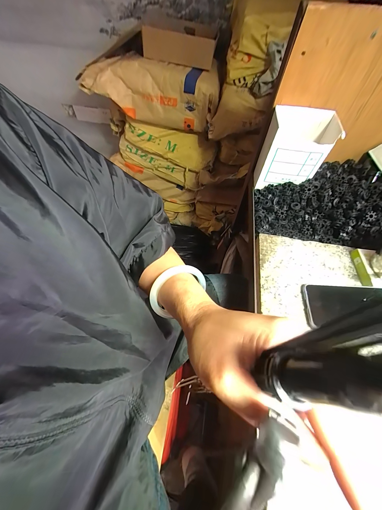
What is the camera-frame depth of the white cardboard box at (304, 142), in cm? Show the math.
Edges: (265, 137), (344, 137)
Physical span parallel to the image plane: about 16.9 cm
Apparent span = 344 - 265 = 79 px
Focal length: about 200 px
Depth = focal length * physical span / apparent span = 200 * 16.9 / 79 = 42.8 cm
